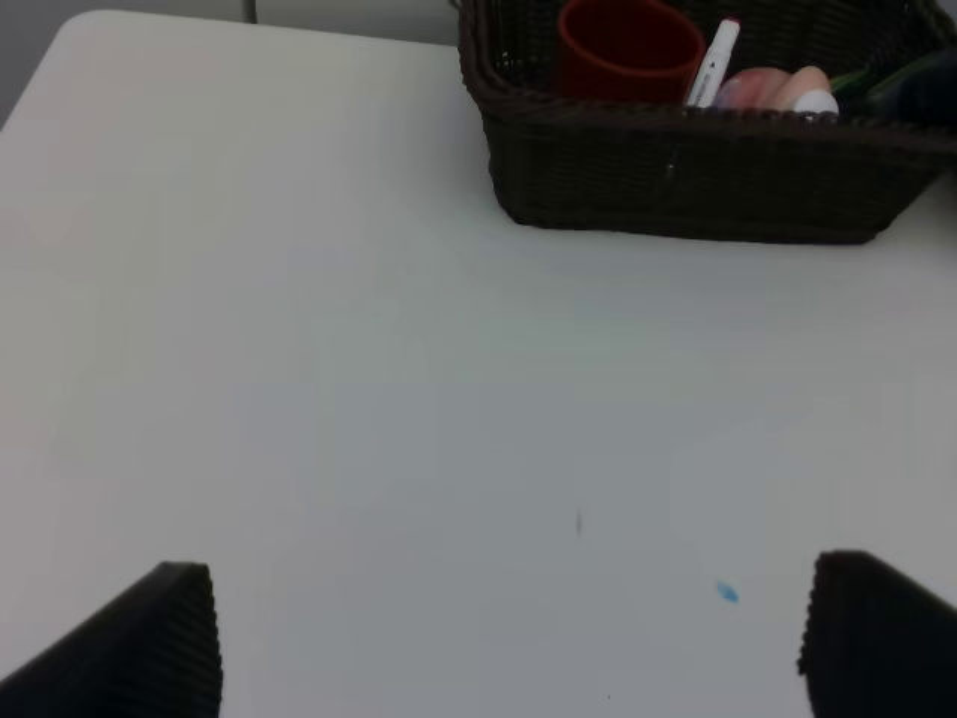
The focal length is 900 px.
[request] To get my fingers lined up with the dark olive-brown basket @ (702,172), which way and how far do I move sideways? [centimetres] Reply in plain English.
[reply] In the left-right direction, the dark olive-brown basket @ (702,172) is displaced from the claw by 11.8 cm to the right.
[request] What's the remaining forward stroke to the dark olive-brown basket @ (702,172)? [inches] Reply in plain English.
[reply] The along-axis distance from the fingertips to the dark olive-brown basket @ (702,172) works out to 15.8 in.
